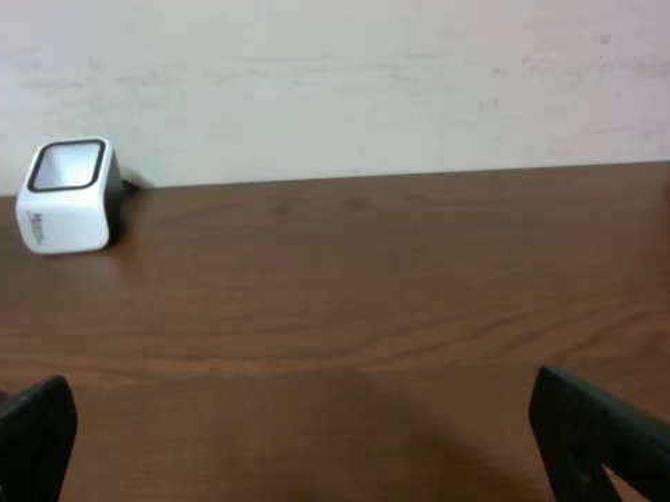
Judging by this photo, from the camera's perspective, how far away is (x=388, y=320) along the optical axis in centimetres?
37.1

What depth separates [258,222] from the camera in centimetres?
50.8

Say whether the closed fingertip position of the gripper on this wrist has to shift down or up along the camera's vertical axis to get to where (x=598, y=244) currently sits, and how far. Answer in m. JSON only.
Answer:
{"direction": "up", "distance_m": 0.041}

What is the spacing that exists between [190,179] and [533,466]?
0.50m

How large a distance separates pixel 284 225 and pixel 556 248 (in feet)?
0.92

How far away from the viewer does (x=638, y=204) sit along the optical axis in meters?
0.55

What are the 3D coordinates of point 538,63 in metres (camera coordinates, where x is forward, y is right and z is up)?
(0.583, 0.251, 0.233)

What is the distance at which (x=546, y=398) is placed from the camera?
0.09m

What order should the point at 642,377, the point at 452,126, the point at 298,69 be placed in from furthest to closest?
the point at 452,126 → the point at 298,69 → the point at 642,377

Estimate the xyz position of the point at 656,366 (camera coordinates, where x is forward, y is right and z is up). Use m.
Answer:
(0.334, 0.223, -0.080)

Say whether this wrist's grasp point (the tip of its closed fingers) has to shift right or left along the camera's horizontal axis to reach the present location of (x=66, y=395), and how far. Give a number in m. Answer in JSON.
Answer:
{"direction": "left", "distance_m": 0.045}

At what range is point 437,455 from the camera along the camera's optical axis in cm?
26.9

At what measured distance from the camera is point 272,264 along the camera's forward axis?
1.431 ft

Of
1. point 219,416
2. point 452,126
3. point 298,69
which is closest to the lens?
point 219,416

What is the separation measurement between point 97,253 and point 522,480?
41.8cm

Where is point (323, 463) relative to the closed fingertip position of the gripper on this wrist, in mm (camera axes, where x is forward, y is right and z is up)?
(167, 2, -88)

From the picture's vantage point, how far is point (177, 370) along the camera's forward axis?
1.047ft

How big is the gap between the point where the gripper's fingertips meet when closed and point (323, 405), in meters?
0.21

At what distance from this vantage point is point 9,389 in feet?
0.98

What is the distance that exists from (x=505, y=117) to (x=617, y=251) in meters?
0.23

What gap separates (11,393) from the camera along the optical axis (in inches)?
11.60

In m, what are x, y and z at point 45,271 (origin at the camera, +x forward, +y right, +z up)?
(0.421, -0.286, -0.020)

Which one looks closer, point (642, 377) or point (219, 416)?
point (219, 416)

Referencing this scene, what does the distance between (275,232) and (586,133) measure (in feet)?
1.49

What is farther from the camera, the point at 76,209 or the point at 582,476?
the point at 76,209

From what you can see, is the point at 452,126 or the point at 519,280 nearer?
the point at 519,280
